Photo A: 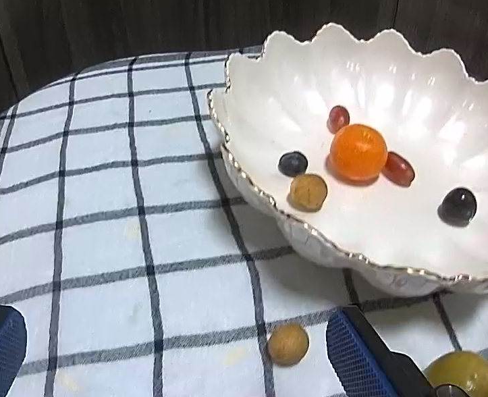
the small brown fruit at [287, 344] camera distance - 21.1 centimeters
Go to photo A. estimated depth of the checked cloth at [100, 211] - 28.7 centimeters
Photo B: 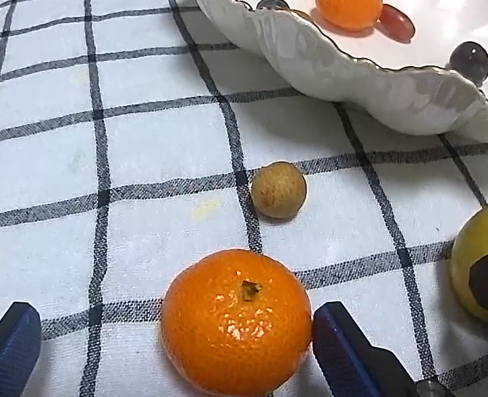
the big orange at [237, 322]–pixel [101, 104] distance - 14.4 centimeters
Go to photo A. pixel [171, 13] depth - 72.1 centimeters
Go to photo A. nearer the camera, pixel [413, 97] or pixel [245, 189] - Pixel [245, 189]
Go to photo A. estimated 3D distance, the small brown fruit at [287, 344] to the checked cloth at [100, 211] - 16.4 centimeters
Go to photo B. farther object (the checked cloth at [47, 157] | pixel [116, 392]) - The checked cloth at [47, 157]
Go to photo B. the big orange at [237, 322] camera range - 10.7 centimeters
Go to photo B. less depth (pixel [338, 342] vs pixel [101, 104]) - Pixel [338, 342]
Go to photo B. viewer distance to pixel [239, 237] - 16.4 centimeters
